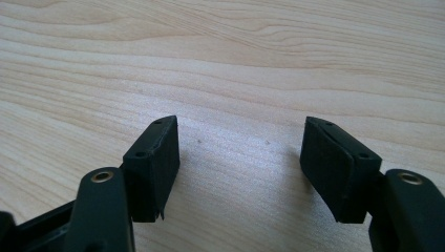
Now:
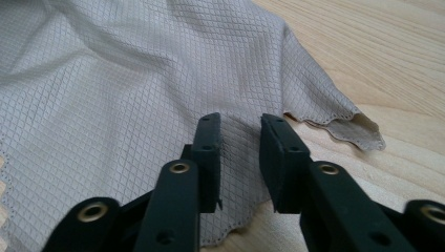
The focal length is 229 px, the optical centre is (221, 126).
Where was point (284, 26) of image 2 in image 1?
out of view
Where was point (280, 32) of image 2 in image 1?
out of view
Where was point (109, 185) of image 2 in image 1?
out of view
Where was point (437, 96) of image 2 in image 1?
[211, 20]
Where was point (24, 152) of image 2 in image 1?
out of view
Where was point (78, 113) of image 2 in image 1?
out of view
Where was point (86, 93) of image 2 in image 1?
out of view
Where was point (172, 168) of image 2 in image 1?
on the gripper
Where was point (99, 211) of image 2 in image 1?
on the gripper
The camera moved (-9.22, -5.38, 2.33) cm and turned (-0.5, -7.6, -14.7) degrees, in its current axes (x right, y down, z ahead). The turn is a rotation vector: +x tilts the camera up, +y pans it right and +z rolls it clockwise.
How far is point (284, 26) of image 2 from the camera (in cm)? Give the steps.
Match in image 1: out of view, so can't triangulate
Depth by eye: about 12.5 cm
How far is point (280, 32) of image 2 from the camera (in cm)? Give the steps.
Match in image 1: out of view, so can't triangulate
Depth by eye: about 11.9 cm
